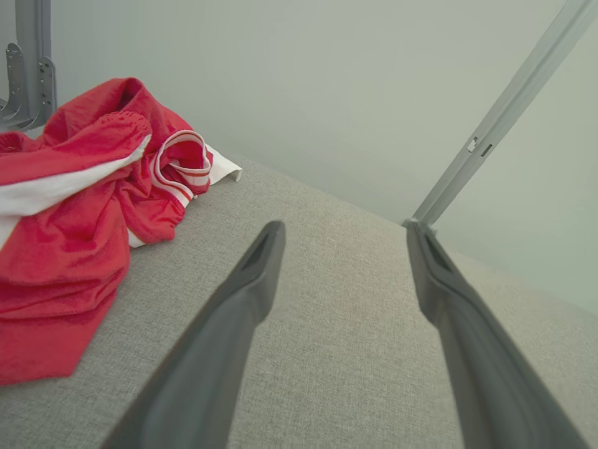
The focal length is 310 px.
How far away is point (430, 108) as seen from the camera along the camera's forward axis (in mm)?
607

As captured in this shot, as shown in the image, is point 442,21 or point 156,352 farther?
point 442,21

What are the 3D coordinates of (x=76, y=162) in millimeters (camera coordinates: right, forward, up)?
(-137, 199, 39)

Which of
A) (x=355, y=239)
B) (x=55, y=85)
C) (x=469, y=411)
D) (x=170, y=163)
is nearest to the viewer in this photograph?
(x=469, y=411)

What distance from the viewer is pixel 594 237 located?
70.3 cm

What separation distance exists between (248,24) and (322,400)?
2.087 feet

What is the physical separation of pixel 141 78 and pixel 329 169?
45.3cm

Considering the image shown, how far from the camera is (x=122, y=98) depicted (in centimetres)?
25.9

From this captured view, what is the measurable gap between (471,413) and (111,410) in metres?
0.200

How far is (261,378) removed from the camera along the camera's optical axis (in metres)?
0.219

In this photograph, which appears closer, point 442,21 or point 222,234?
point 222,234

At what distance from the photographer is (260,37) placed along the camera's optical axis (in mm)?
591

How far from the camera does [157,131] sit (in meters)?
0.281

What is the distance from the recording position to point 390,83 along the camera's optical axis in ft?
1.945

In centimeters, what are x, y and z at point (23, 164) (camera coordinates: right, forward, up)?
(-15.5, 18.2, 3.4)

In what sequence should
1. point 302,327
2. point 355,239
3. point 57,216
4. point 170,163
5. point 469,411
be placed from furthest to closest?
1. point 355,239
2. point 170,163
3. point 302,327
4. point 57,216
5. point 469,411

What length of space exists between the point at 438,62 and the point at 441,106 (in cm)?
8.8

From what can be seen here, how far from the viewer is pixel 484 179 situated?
0.675 metres

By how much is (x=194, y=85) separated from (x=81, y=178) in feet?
1.796

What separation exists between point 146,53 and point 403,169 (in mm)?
608

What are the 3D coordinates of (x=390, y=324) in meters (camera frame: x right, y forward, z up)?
(0.089, 0.290, -0.098)

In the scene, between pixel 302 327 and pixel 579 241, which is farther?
pixel 579 241

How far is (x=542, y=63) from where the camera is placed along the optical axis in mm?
521
